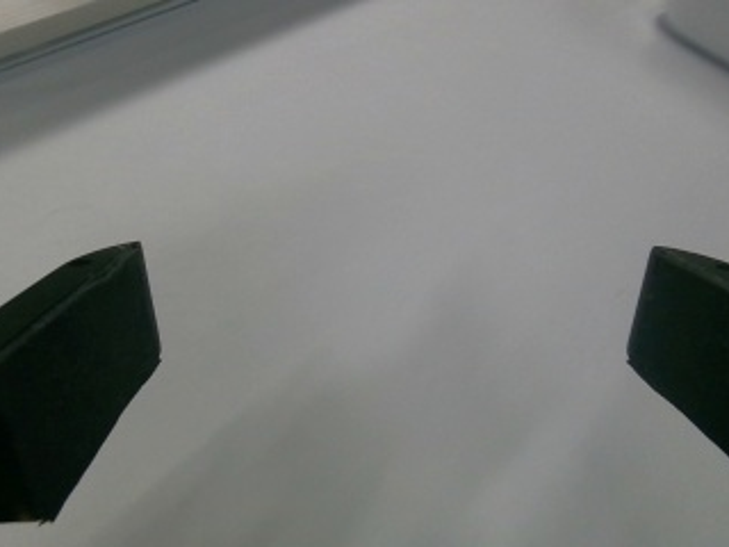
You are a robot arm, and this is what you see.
- depth from camera for pixel (365, 518)
[cm]
- About 12.4 centimetres
- Is it pixel (30, 105) or pixel (563, 454) that's farther from the camera?
- Pixel (30, 105)
- What distance is there between pixel (149, 500) and pixel (349, 192)? [cm]
- About 11.6 centimetres
- depth check: pixel (149, 500) vs pixel (474, 181), which is farther
- Pixel (474, 181)
- Check whether the distance from the camera to pixel (349, 192) exceeds 30 centimetres. True or false?
- False
- Tell me the distance between the camera and pixel (627, 283). [cm]
- About 17.1 centimetres
